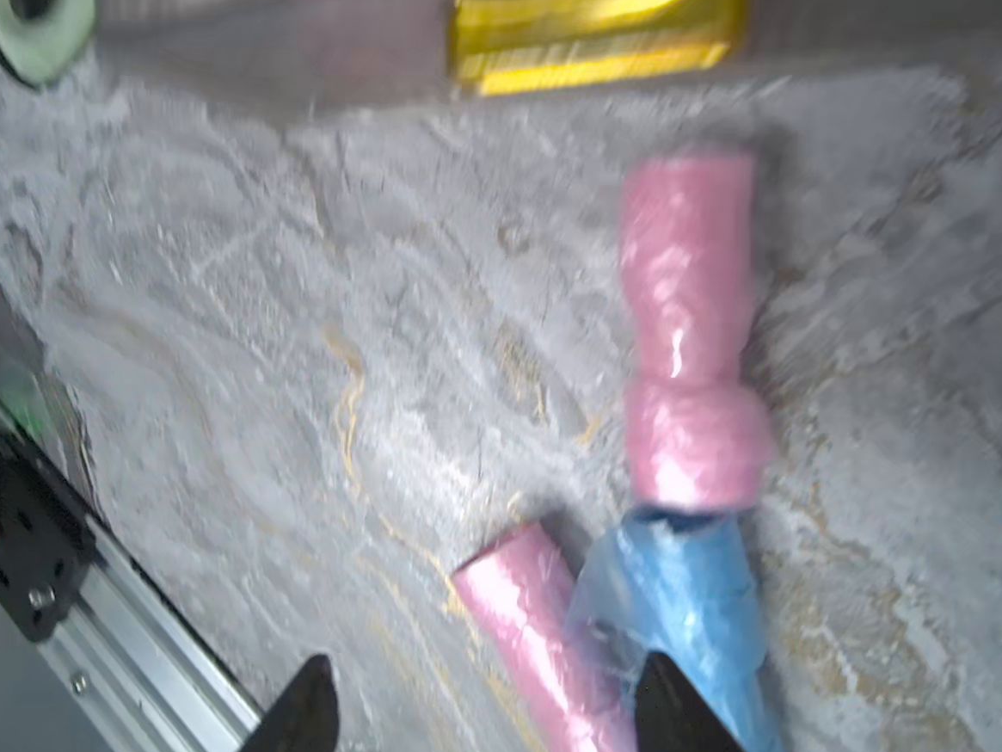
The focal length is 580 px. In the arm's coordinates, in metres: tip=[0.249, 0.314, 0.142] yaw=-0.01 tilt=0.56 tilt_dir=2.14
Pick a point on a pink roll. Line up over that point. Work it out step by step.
Pink roll: pixel (548, 677)
Where the gripper would land: (609, 501)
Gap right in the picture ≈ -0.016 m
Gap up in the picture ≈ -0.053 m
Picture right, in the arm's axes = (cos(yaw), sin(yaw)) = (cos(-0.01), sin(-0.01)) = (1.000, -0.010)
Picture up, in the arm's axes = (-sin(yaw), cos(yaw)) = (0.010, 1.000)
Move = gap right × picture right + gap up × picture up = -0.016 × (1.000, -0.010) + (-0.053) × (0.010, 1.000) = (-0.017, -0.053) m
New position = tip + move = (0.249, 0.314) + (-0.017, -0.053) = (0.232, 0.261) m
Distance to move = √((-0.017)² + (-0.053)²) = 0.056 m
Already lined up (within 0.02 m)? 0.056 ≥ 0.02, so no
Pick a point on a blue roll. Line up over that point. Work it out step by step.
Blue roll: pixel (683, 605)
Where the gripper would land: (609, 501)
Gap right in the picture ≈ 0.028 m
Gap up in the picture ≈ -0.020 m
Picture right, in the arm's axes = (cos(yaw), sin(yaw)) = (cos(-0.01), sin(-0.01)) = (1.000, -0.010)
Picture up, in the arm's axes = (-sin(yaw), cos(yaw)) = (0.010, 1.000)
Move = gap right × picture right + gap up × picture up = 0.028 × (1.000, -0.010) + (-0.020) × (0.010, 1.000) = (0.028, -0.020) m
New position = tip + move = (0.249, 0.314) + (0.028, -0.020) = (0.277, 0.294) m
Distance to move = √(0.028² + (-0.020)²) = 0.034 m
Already lined up (within 0.02 m)? 0.034 ≥ 0.02, so no
